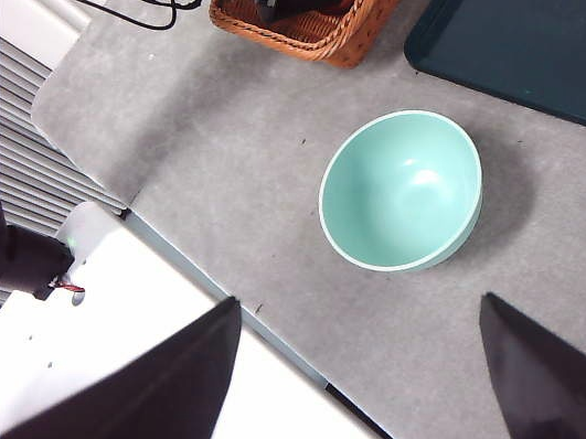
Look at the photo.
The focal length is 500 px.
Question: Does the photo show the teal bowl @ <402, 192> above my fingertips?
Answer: Yes

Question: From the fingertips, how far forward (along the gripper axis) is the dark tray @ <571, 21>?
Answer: Around 309 millimeters

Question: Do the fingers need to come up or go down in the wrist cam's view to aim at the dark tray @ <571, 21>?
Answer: Up

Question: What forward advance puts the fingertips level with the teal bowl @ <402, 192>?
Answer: Around 260 millimeters

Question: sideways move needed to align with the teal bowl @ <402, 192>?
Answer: Right by 34 millimeters

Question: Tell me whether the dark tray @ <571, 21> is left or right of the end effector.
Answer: Right

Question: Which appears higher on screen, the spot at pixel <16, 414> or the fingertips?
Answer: The fingertips

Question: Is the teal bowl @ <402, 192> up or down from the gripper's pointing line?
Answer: Down

